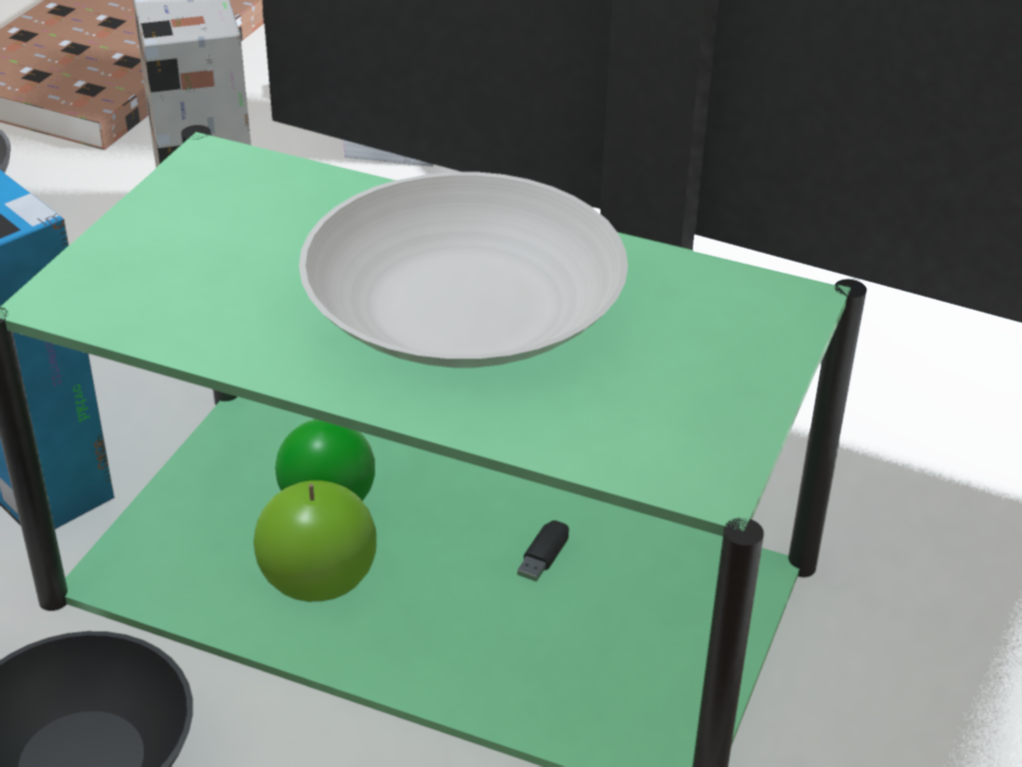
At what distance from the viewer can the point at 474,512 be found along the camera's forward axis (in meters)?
0.959

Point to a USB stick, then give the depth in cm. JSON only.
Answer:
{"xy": [544, 549], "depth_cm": 92.1}

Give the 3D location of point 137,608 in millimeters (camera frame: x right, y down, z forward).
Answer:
(-202, 121, 896)

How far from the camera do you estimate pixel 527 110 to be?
41.18 inches

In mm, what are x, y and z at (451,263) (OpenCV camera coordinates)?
(-29, -59, 821)

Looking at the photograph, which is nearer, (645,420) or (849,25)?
(645,420)

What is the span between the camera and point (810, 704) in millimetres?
859

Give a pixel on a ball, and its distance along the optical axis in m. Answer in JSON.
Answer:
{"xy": [326, 457], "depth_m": 0.917}

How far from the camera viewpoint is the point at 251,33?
1.432 meters

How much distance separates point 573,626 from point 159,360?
27.3 centimetres

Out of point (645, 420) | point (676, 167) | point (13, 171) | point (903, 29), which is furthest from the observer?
point (13, 171)

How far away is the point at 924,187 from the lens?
953mm

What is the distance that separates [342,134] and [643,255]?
35.6 cm

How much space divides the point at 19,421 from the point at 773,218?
46.1 cm

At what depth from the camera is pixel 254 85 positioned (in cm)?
136.2

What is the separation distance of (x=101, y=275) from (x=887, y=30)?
441 mm

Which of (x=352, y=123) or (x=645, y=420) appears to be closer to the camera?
(x=645, y=420)

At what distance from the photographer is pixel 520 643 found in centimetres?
88.1

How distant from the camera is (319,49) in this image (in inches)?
42.99
